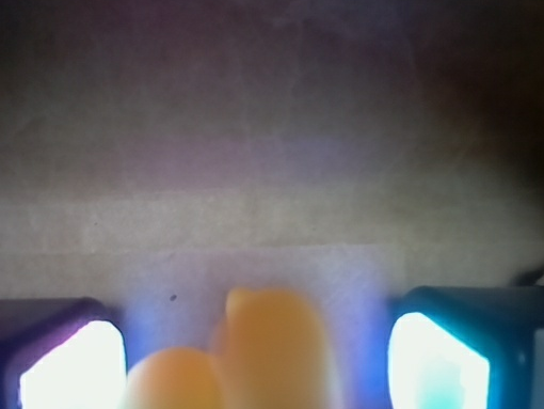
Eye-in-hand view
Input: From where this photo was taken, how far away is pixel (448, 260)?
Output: 8.0 centimeters
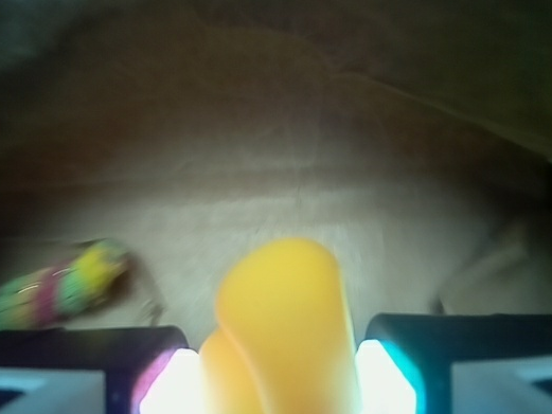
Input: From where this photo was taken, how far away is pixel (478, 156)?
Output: 14.6 centimeters
